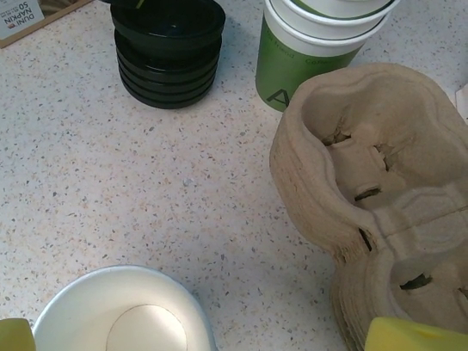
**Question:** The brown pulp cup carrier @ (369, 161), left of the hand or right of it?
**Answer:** That's right.

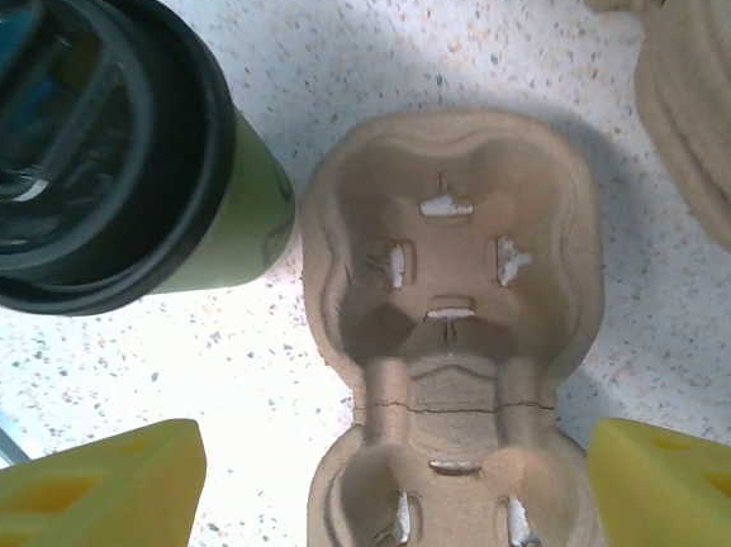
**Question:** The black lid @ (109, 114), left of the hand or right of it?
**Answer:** That's left.

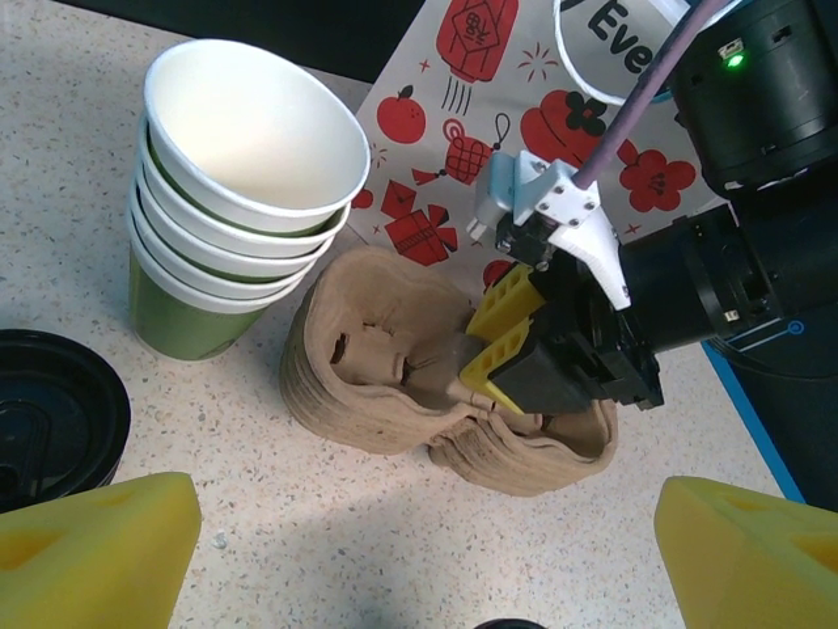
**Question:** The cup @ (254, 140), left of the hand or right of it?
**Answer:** That's left.

